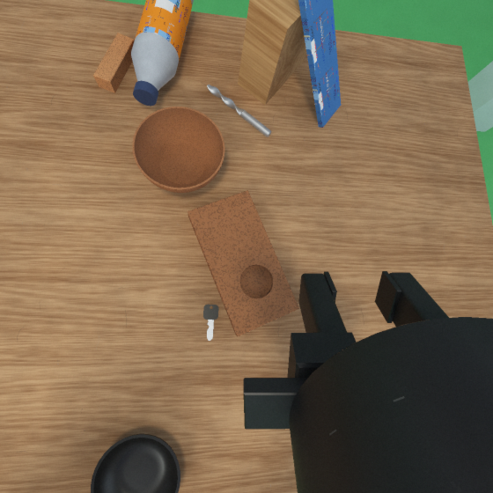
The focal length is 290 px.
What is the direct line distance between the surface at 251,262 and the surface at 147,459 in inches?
9.9 inches
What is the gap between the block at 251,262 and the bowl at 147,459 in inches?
5.3 inches
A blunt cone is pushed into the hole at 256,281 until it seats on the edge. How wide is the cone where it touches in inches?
1.6 inches
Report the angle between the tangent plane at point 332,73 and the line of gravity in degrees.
34 degrees
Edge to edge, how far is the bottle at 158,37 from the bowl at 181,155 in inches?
1.1 inches
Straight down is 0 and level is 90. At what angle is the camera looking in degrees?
14 degrees
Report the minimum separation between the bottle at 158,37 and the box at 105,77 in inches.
0.3 inches
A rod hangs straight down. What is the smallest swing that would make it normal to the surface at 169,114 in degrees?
80 degrees
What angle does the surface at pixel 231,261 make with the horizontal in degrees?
0 degrees
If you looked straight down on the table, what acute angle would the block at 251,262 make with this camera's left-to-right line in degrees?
67 degrees
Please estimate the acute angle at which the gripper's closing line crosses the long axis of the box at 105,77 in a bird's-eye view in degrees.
70 degrees
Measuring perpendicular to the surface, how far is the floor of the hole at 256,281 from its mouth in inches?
0.4 inches
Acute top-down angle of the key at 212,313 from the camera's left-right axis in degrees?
88 degrees
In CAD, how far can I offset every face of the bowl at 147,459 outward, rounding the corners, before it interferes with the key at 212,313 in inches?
4.4 inches
